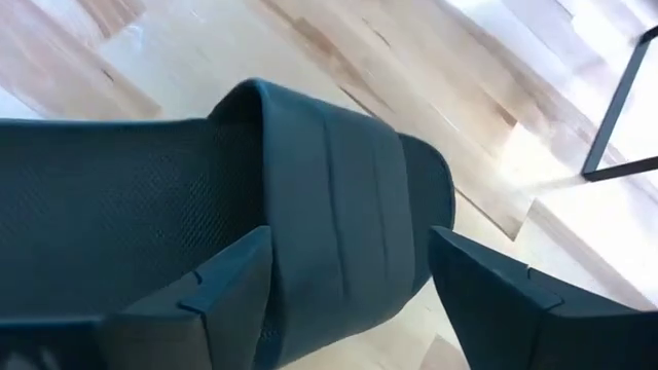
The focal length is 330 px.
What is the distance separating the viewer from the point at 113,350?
1.36 inches

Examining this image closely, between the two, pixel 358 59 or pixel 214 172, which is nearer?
pixel 214 172

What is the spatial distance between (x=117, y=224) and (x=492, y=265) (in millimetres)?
136

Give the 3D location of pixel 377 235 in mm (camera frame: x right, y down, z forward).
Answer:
(22, 22, 148)

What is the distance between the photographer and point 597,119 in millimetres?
298

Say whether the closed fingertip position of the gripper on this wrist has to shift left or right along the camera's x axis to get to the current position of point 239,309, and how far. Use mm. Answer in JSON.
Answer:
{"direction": "left", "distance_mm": 30}

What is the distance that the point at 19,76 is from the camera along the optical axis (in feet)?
0.561

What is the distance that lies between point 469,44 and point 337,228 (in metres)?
0.221

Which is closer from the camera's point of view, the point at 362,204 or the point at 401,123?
the point at 362,204

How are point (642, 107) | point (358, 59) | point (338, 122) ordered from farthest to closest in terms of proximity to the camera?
point (642, 107) → point (358, 59) → point (338, 122)

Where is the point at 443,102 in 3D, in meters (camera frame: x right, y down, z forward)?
(0.087, -0.063, 0.250)

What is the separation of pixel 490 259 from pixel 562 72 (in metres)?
0.300

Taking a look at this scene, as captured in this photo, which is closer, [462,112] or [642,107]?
[462,112]

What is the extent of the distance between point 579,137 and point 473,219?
140 mm

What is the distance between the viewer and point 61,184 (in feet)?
0.434

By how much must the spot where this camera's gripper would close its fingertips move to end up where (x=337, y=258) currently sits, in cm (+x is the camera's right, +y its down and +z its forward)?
(-0.7, 0.9, 2.0)

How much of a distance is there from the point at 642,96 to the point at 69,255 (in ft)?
1.521

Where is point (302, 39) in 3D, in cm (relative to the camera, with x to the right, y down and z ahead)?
(-1.7, -9.9, 22.5)

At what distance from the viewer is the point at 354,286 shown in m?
0.135

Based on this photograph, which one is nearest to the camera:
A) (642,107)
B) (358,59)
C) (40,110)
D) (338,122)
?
(338,122)

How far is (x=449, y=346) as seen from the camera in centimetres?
21.3

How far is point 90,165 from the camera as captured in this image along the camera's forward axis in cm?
13.7

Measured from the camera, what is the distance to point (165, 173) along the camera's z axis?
0.469ft

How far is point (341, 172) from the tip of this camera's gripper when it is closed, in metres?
0.036

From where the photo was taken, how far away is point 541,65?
0.950 ft

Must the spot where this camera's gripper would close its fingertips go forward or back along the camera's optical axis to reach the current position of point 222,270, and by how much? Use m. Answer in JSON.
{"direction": "back", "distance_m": 0.038}

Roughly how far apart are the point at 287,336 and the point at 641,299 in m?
0.314
